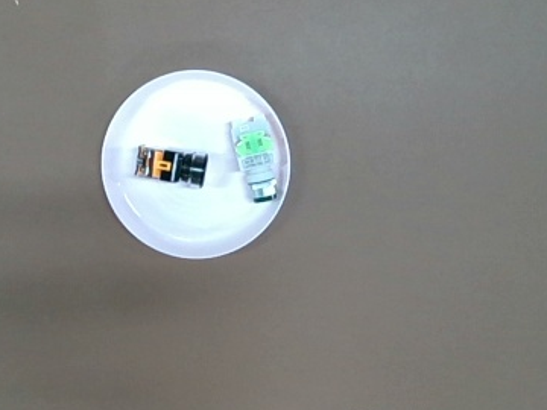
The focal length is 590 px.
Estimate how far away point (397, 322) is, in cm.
61.0
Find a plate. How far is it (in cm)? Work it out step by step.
Pixel: (186, 110)
Edges: (196, 70), (196, 258)
Apparent size = 258 - 70 = 188 px
Real size: about 18.5 cm
Distance = focal length * real size / apparent size = 590 * 18.5 / 188 = 58.1 cm
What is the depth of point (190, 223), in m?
0.598
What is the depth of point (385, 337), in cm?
61.3
